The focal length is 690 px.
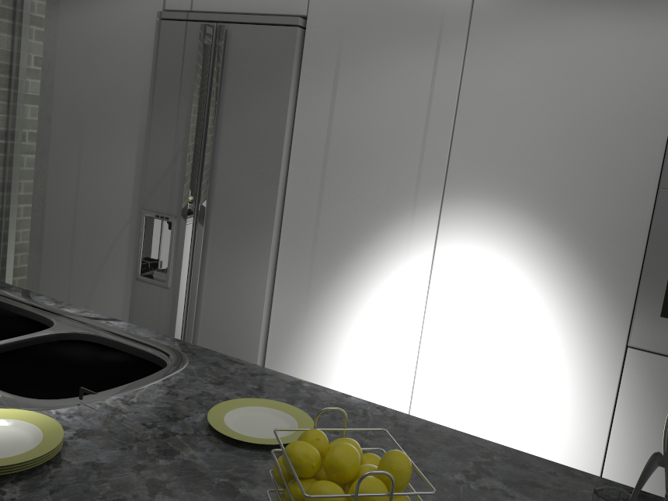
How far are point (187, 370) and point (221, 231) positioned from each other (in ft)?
4.50

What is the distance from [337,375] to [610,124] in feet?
4.56

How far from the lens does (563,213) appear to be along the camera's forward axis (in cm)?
234

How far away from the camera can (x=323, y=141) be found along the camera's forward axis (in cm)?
274

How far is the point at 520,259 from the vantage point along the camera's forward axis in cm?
242

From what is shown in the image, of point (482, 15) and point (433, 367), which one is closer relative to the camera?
point (482, 15)

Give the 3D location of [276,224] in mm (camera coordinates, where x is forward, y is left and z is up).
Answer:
(2847, 240, 110)

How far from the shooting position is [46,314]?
1962 mm

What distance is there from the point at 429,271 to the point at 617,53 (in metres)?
0.97

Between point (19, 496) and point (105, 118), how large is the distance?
2529mm

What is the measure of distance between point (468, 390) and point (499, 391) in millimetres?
111

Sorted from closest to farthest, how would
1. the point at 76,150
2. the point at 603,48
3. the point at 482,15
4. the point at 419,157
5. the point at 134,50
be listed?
the point at 603,48 → the point at 482,15 → the point at 419,157 → the point at 134,50 → the point at 76,150

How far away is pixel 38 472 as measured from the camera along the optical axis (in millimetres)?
1118

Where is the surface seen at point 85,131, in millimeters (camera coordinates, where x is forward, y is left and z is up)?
(3348, 1222, 583)

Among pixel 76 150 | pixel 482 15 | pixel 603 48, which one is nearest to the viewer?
pixel 603 48

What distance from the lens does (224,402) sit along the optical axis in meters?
1.45

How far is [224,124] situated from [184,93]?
0.84 ft

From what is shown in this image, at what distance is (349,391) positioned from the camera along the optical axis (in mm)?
2783

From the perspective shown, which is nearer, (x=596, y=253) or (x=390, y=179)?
(x=596, y=253)

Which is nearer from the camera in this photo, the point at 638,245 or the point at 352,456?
the point at 352,456

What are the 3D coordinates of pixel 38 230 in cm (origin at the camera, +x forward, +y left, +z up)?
(356, 154, 11)

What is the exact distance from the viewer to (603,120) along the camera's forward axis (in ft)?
7.40

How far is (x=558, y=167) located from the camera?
91.9 inches
